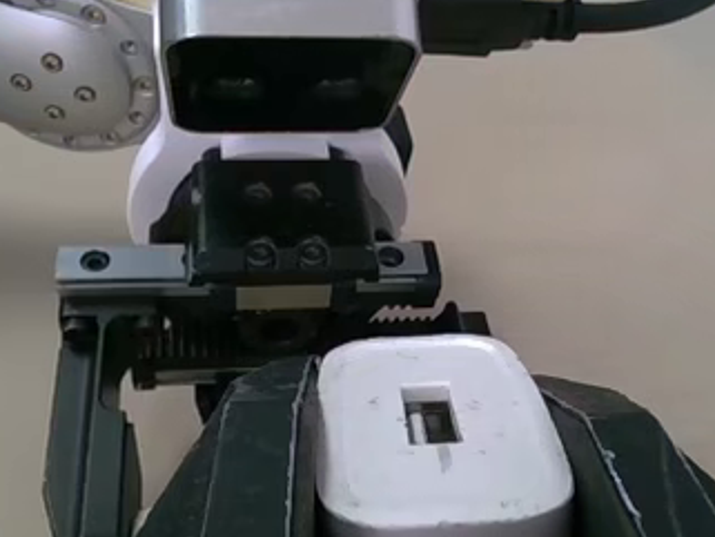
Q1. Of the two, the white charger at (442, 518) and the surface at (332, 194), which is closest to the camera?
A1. the white charger at (442, 518)

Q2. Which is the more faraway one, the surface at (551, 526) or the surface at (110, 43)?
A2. the surface at (110, 43)

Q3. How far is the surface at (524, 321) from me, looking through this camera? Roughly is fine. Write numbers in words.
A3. twenty-eight centimetres

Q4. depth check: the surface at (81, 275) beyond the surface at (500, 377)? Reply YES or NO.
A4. YES

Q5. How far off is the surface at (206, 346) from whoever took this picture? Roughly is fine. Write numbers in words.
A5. nineteen centimetres

